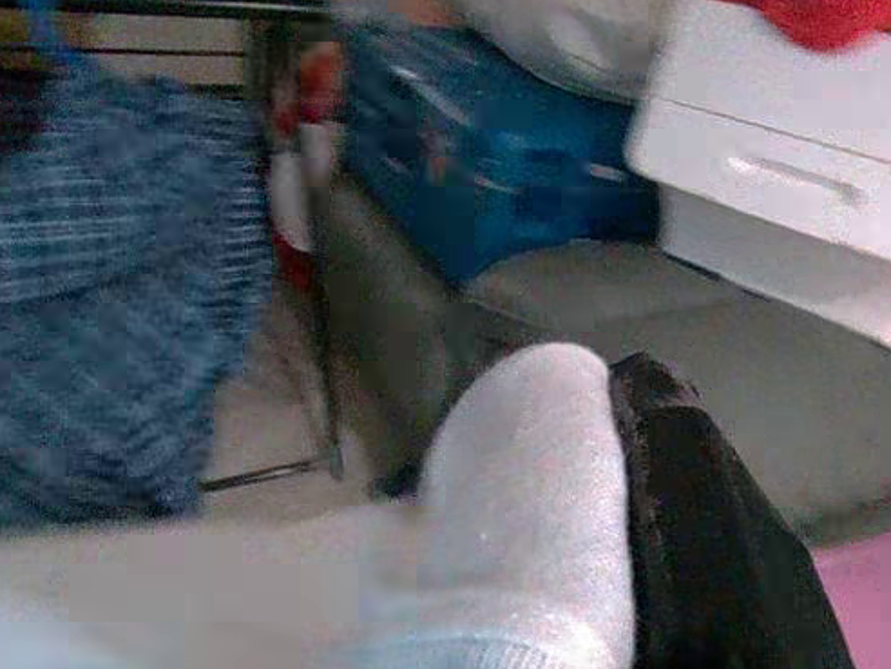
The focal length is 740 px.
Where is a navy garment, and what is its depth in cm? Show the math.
Position in the image: (111, 280)
Edges: (112, 77), (112, 517)
Apparent size = 517 - 77 = 440 px
Physical size ≈ 34.0 cm
Distance from the camera = focal length × physical size / apparent size = 740 × 34.0 / 440 = 57.2 cm
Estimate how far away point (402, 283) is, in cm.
96.4
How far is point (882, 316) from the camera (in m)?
0.723
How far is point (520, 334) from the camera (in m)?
0.759
